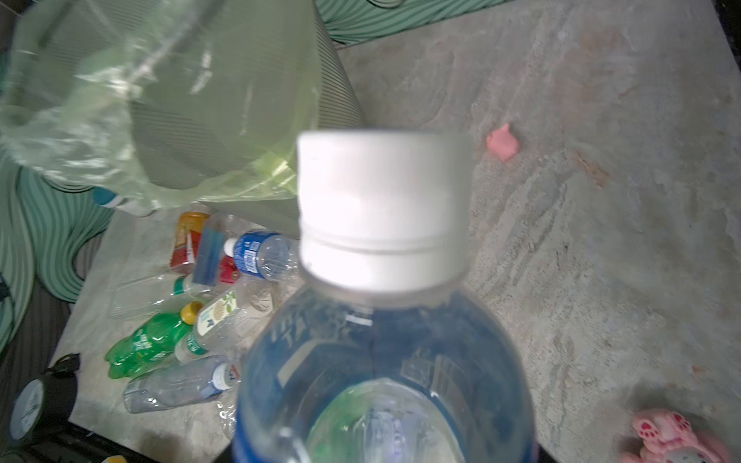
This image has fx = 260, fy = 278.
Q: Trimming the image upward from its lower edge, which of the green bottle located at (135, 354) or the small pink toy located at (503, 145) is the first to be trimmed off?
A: the green bottle
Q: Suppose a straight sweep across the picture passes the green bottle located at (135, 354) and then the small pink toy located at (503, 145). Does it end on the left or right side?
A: right
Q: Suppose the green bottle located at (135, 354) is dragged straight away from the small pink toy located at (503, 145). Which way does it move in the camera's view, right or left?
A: left
